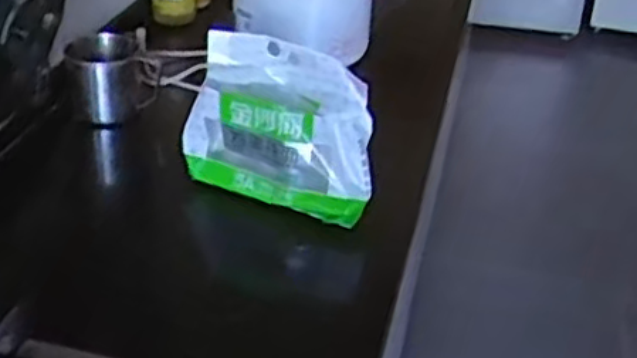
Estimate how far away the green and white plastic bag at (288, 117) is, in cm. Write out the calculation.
Endpoints: (183, 124), (371, 179)
Physical size ≈ 24.6 cm
Apparent size = √((371 − 183)² + (179 − 124)²) = 196 px
Focal length ≈ 880 px
Distance = focal length × physical size / apparent size = 880 × 24.6 / 196 = 110.4 cm
